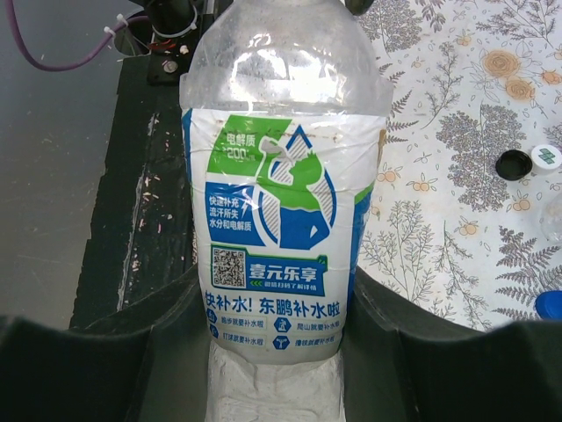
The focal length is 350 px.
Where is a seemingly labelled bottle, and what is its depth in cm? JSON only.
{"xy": [285, 96], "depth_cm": 8.5}
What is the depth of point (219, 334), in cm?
9.9
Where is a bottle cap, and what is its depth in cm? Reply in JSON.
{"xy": [514, 164], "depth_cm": 34.8}
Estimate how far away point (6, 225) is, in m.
0.41
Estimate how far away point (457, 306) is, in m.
0.32
